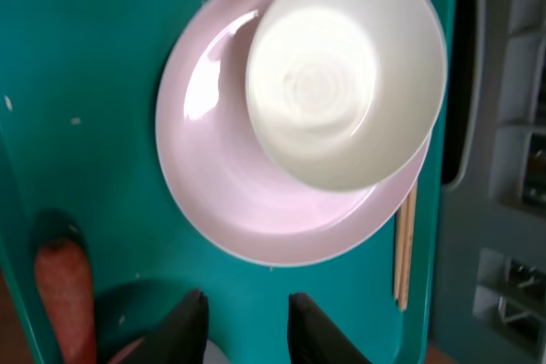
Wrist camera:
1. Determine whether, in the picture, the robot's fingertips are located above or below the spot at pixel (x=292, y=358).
above
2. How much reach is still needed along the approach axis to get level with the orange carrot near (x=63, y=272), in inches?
around 3.1 inches
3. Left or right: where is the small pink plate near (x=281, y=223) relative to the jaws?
right
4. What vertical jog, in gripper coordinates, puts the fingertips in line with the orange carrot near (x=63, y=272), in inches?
2.2 inches down
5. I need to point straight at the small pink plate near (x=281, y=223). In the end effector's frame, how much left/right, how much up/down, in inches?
0.9 inches right / 2.3 inches down
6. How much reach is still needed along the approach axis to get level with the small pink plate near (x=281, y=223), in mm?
around 134 millimetres
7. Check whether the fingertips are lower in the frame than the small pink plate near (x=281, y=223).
yes
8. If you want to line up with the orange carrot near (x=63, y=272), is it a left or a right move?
left
